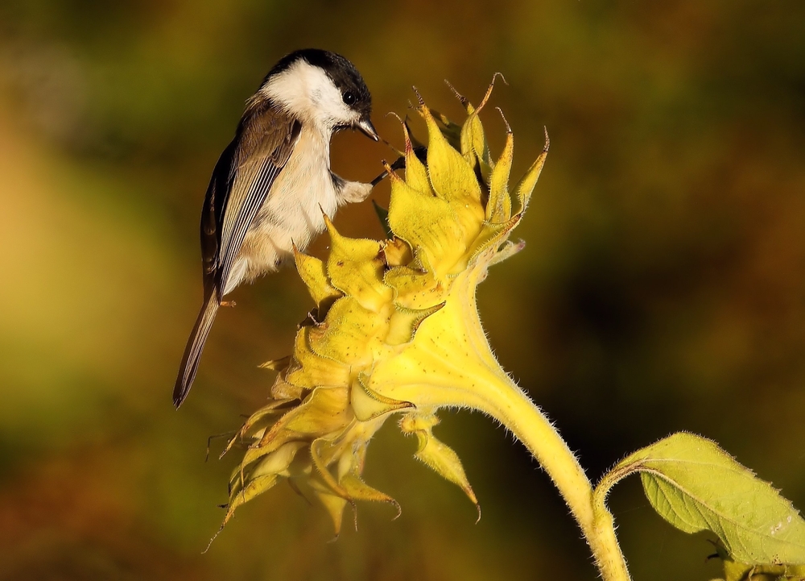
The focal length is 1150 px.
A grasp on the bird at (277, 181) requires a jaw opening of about 0.039 m.
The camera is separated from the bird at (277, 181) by 0.348 m.
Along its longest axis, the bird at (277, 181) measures 0.117 m.
